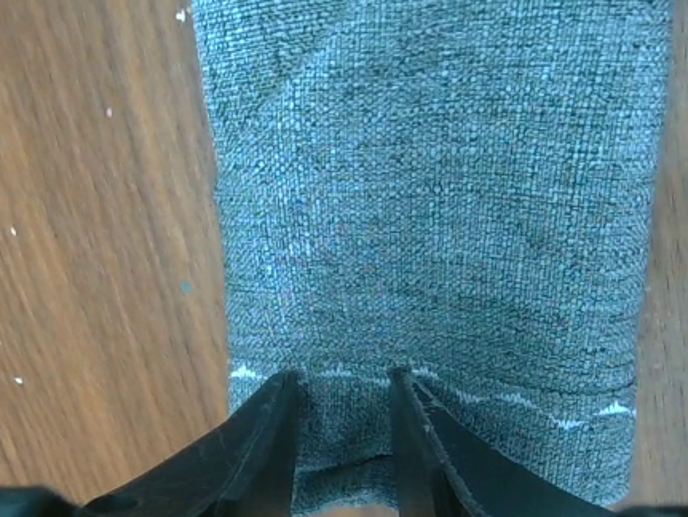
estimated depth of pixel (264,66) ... 13 cm
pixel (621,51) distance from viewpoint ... 11 cm
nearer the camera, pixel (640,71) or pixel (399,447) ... pixel (640,71)
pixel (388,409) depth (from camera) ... 15 cm
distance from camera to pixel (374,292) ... 14 cm
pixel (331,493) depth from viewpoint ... 15 cm
